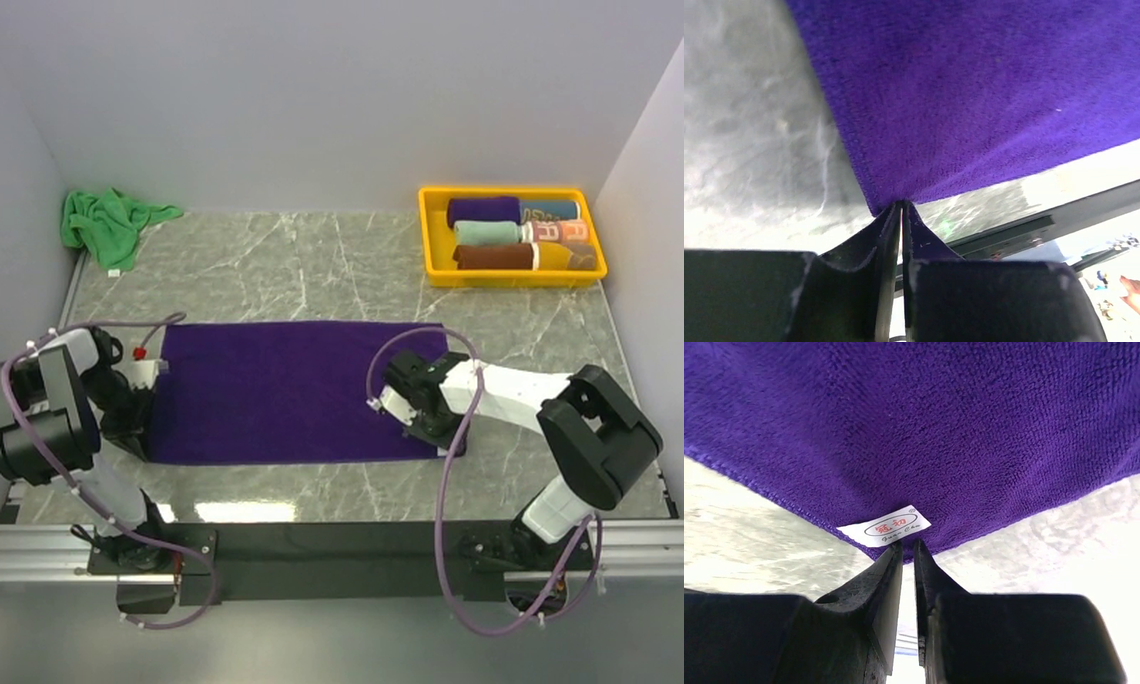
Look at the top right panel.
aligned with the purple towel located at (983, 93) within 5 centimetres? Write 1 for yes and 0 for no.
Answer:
0
